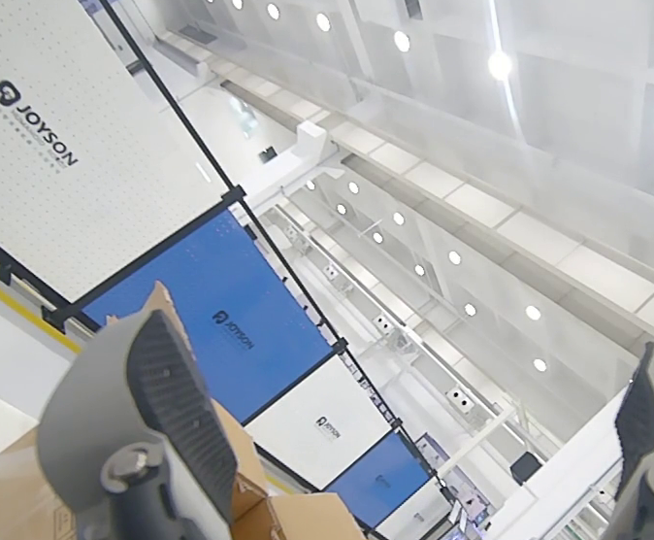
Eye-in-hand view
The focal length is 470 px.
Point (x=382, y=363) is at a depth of 8.8 m.
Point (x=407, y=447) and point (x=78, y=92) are 4.3 m apart.
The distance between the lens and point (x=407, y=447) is 4.9 m.
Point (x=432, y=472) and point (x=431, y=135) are 6.1 m apart.
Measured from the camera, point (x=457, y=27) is 7.1 m away.
